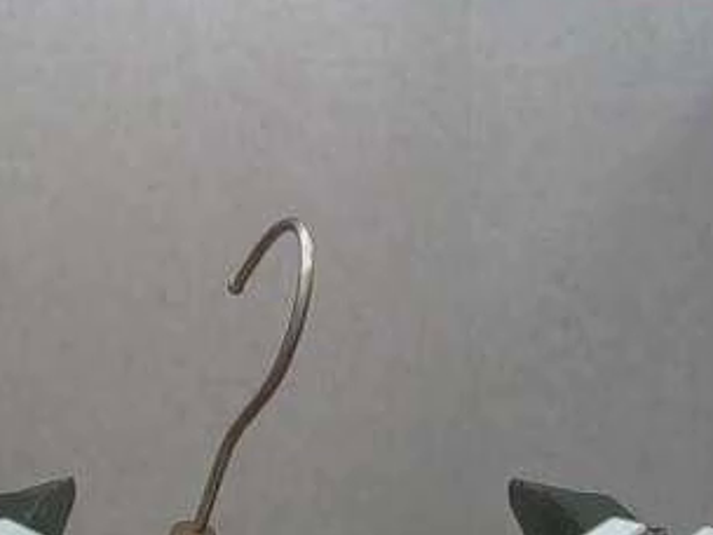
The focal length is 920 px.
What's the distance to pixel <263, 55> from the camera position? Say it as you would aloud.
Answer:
one hundred seventy-three centimetres
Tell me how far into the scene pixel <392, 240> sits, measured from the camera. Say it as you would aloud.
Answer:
one hundred sixty-eight centimetres
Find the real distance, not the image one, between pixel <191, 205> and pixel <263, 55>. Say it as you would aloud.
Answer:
thirty-two centimetres
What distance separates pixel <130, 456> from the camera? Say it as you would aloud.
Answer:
one hundred fifty-four centimetres
